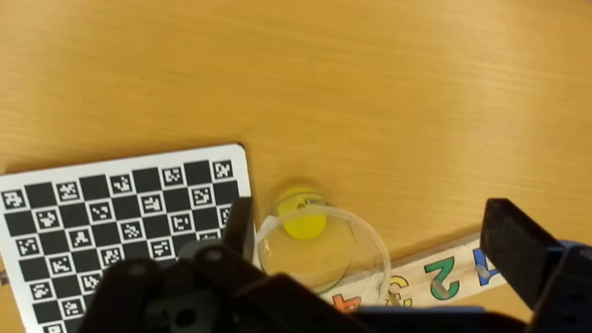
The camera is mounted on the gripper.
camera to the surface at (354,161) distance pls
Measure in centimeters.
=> about 36.2 cm
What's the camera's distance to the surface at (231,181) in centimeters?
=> about 34.9 cm
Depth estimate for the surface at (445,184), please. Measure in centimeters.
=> about 37.6 cm
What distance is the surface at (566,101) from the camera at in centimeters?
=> about 36.2 cm
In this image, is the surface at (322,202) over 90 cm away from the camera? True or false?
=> false
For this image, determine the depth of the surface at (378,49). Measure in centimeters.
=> about 33.5 cm
